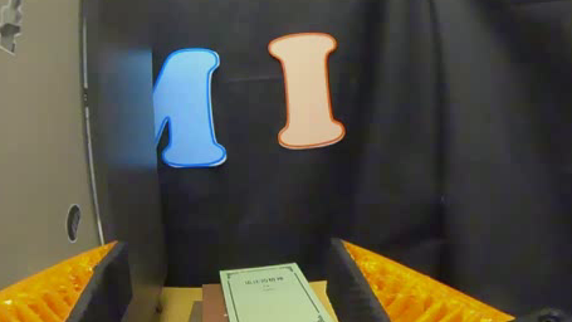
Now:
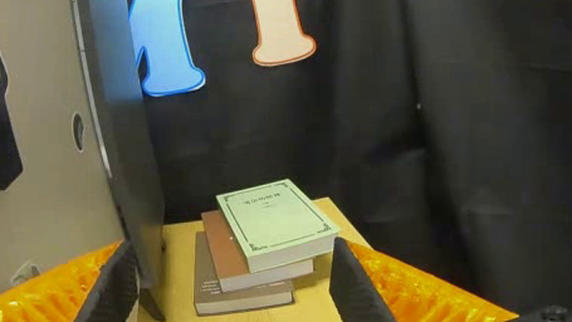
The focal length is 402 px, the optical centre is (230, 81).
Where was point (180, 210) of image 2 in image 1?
[182, 278]
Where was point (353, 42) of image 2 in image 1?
[384, 129]
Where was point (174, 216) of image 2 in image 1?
[174, 282]
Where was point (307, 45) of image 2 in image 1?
[335, 131]
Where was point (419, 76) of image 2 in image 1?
[446, 169]
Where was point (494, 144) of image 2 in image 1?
[511, 246]
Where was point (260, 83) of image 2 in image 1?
[283, 165]
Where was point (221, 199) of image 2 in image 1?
[224, 275]
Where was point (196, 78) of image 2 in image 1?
[217, 154]
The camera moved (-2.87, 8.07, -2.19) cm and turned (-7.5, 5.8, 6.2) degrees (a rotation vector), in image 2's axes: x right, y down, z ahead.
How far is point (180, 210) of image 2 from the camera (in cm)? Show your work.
Same point in image 1: (182, 278)
Lens distortion: too large to triangulate
Depth ≈ 95.4 cm
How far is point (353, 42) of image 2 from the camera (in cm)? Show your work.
Same point in image 1: (384, 129)
Lens distortion: too large to triangulate
Depth ≈ 97.0 cm
